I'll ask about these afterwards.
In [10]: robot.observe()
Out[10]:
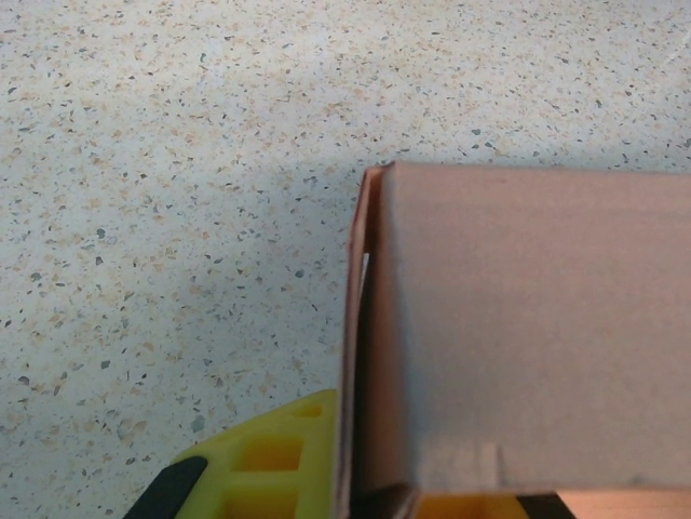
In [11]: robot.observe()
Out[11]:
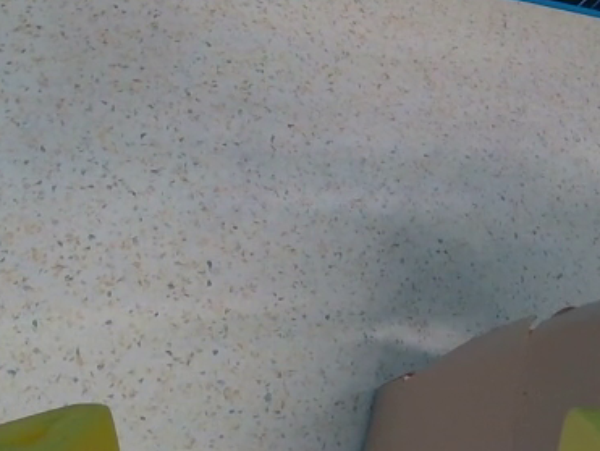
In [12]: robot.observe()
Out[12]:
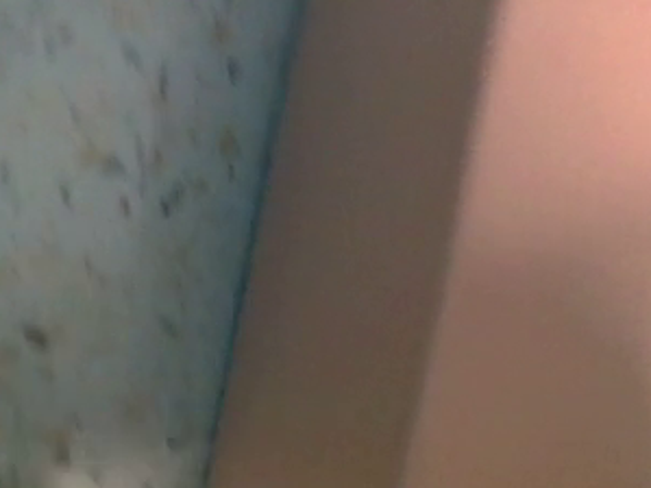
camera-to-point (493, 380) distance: 3.0 inches
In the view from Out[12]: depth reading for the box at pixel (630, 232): 3.3 inches
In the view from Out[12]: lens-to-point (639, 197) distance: 3.3 inches
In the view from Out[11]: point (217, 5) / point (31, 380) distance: 11.2 inches
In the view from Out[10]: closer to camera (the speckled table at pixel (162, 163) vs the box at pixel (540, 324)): The box
